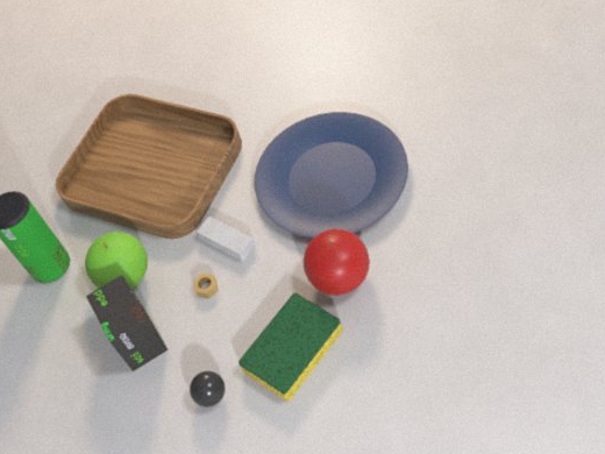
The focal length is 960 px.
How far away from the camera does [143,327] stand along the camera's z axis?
107.7 centimetres

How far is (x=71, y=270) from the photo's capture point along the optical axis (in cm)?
122.3

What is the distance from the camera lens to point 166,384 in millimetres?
1111

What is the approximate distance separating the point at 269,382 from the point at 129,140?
438 millimetres

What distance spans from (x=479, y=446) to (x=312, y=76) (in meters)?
0.57

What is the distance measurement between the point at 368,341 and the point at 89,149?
0.49m

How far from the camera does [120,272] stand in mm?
1141

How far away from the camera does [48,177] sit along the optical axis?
1315mm

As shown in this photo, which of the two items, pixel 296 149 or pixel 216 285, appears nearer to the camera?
pixel 216 285

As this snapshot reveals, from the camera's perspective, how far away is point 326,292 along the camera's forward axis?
110.3 cm

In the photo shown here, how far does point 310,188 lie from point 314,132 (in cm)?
8.5

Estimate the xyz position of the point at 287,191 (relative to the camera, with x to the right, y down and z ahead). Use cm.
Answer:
(-1.9, -4.5, 122.2)

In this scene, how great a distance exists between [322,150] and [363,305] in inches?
9.26

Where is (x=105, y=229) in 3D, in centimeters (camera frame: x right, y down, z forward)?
(-25.4, 0.3, 124.8)

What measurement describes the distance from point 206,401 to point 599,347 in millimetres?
433

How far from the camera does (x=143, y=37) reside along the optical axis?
4.696 ft

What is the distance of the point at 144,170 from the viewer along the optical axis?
1.29m

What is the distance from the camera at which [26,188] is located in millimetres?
1311

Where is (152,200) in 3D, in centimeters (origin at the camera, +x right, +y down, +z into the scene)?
(-19.5, -3.4, 125.6)
